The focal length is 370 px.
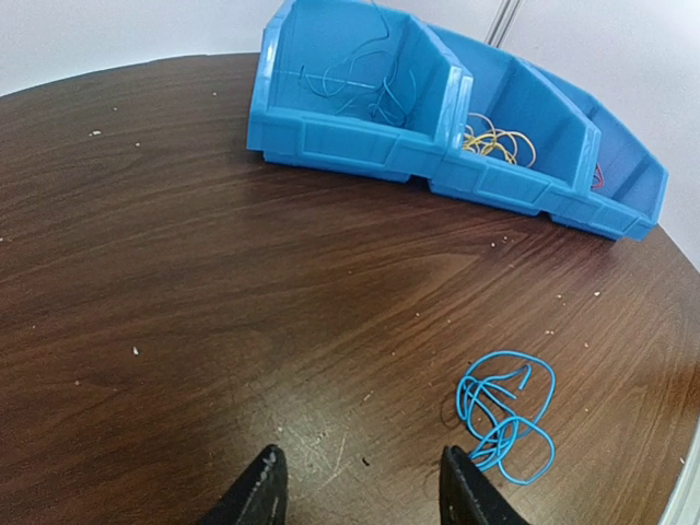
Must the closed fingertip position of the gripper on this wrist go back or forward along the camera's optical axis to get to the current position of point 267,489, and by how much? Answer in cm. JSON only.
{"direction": "back", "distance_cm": 1.9}

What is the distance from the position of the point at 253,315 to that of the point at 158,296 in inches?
2.33

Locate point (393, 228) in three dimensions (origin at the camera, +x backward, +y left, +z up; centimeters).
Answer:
(-28.5, -2.7, 3.5)

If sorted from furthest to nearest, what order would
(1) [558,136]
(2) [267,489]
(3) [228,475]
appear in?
(1) [558,136] → (3) [228,475] → (2) [267,489]

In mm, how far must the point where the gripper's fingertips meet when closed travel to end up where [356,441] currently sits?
89

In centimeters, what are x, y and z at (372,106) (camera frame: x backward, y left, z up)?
(-40.9, -1.6, 19.9)

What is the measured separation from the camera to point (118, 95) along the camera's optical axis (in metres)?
0.317

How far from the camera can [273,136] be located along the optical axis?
0.837ft

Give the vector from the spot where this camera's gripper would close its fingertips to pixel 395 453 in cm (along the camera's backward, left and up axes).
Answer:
(-8.4, -1.8, -4.1)

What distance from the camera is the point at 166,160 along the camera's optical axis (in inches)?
10.60

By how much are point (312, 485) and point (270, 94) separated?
251mm

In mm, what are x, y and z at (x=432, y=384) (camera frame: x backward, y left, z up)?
(-208, -43, -65)

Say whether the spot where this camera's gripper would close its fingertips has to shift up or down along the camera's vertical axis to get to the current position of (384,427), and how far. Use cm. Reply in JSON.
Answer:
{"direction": "down", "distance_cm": 2.9}

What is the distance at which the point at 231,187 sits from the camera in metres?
0.268

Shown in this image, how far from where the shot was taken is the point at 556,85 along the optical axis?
427 millimetres

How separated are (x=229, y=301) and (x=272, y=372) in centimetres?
5.1

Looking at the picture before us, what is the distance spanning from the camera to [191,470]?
0.472 ft

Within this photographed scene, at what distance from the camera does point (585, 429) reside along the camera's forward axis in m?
0.211

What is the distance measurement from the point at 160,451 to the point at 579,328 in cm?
31.1

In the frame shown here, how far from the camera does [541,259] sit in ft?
1.037

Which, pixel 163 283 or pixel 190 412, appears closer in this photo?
pixel 190 412

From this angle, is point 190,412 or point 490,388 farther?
point 490,388

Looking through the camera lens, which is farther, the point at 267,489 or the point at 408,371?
the point at 408,371

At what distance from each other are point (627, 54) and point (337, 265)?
0.705m

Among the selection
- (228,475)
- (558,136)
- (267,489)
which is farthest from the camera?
(558,136)

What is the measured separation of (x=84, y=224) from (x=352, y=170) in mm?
214

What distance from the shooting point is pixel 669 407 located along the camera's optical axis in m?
0.244
